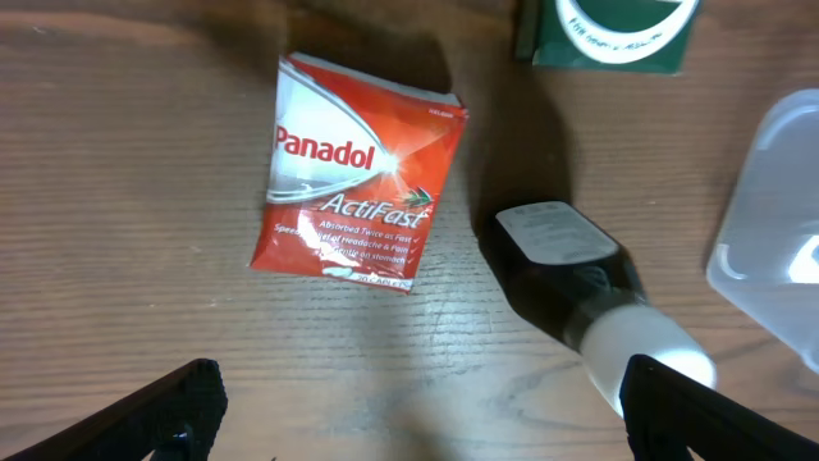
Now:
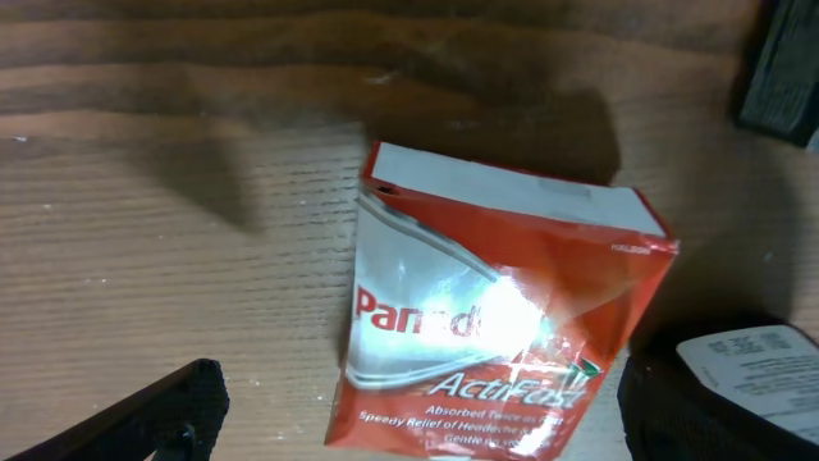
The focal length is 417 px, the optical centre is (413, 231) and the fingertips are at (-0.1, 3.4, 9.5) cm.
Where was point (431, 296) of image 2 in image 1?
[321, 131]
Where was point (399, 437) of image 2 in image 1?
[302, 248]
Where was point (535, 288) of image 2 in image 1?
[385, 132]
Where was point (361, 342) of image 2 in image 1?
[277, 167]
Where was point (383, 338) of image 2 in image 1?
[291, 161]
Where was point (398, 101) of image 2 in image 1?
[311, 30]
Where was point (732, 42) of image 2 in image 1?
[507, 12]
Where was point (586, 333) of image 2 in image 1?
[418, 168]
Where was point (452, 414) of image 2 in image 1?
[337, 228]
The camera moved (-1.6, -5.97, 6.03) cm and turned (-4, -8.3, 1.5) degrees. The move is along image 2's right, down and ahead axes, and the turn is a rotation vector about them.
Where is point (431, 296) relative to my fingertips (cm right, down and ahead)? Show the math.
Same point in image 1: (321, 131)
Lens distortion: small
With the camera's turn undone = (321, 131) rotated by (4, 8.3, -1.5) degrees = (379, 104)
Disparity in y = 104 - 296 = -192 px
Pixels from centre = 104 - 231 = -127 px
Depth = (focal length * move down - pixels from centre * move ahead) / disparity = (417 * (-5.97) - (-127) * 6.03) / (-192) = (-2489.49 - (-765.81)) / (-192) = -1723.68 / (-192) = 9.0 cm
Right of the camera = (x - centre x) * depth / focal length = (431 - 413) * 9.0 / 417 = 0.4 cm
Down from the camera = (y - centre y) * depth / focal length = (296 - 231) * 9.0 / 417 = 1.4 cm
From the fingertips = (right, down, depth) - fingertips = (0.4, 1.4, 9.0) - (-0.1, 3.4, 9.5) = (0.5, -2.0, -0.5) cm
Would closing now pinch that exact spot? no
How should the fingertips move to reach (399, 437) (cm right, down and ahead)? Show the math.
Same point in image 1: (302, 248)
Lens distortion: small
With the camera's turn undone = (302, 248) rotated by (4, 8.3, -1.5) degrees = (365, 221)
Disparity in y = 221 - 437 = -216 px
Pixels from centre = 221 - 231 = -10 px
Depth = (focal length * move down - pixels from centre * move ahead) / disparity = (417 * (-5.97) - (-10) * 6.03) / (-216) = (-2489.49 - (-60.3)) / (-216) = -2429.19 / (-216) = 11.2 cm
Right of the camera = (x - centre x) * depth / focal length = (399 - 413) * 11.2 / 417 = -0.4 cm
Down from the camera = (y - centre y) * depth / focal length = (437 - 231) * 11.2 / 417 = 5.5 cm
From the fingertips = (right, down, depth) - fingertips = (-0.4, 5.5, 11.2) - (-0.1, 3.4, 9.5) = (-0.3, 2.1, 1.7) cm
Would closing now pinch that exact spot? no
